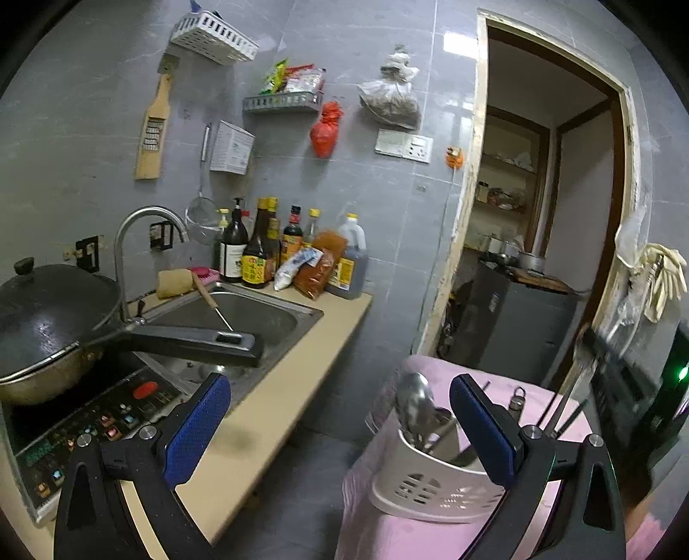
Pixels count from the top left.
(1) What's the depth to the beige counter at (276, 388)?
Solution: 39.5 cm
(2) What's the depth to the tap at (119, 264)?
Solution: 35.9 cm
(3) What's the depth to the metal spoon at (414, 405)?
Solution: 22.0 cm
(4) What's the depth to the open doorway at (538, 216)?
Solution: 151.0 cm
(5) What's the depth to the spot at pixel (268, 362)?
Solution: 45.1 cm
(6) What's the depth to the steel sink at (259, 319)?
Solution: 68.3 cm
